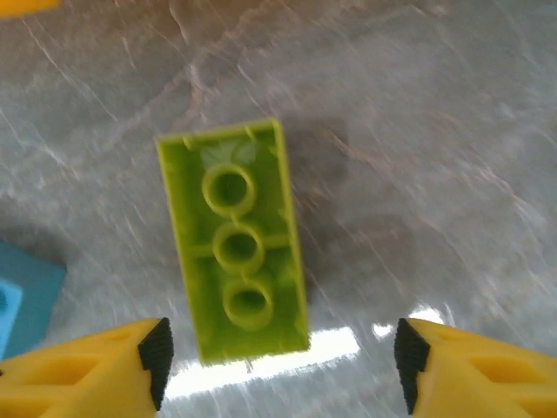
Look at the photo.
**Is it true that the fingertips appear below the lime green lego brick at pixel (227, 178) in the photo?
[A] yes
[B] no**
A

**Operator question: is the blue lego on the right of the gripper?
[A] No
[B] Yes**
A

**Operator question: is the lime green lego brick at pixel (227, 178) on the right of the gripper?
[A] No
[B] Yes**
A

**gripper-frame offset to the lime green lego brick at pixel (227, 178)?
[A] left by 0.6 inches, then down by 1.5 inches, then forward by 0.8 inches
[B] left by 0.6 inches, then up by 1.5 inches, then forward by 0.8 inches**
B

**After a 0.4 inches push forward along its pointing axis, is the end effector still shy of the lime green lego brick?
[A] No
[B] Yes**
B

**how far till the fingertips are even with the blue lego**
0.6 inches.

